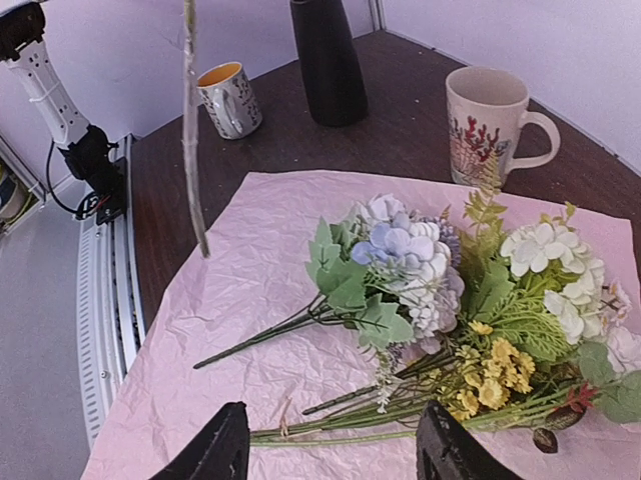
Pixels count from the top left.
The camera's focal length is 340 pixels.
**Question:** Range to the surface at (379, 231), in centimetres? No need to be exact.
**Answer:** 25 cm

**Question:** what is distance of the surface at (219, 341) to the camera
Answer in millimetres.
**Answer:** 344 mm

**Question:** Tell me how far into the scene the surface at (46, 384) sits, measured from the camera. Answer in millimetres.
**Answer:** 350 mm

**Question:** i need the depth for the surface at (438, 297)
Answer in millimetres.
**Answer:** 243 mm

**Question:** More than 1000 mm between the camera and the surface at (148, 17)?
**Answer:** no

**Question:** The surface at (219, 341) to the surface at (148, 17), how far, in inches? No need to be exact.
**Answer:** 27 in

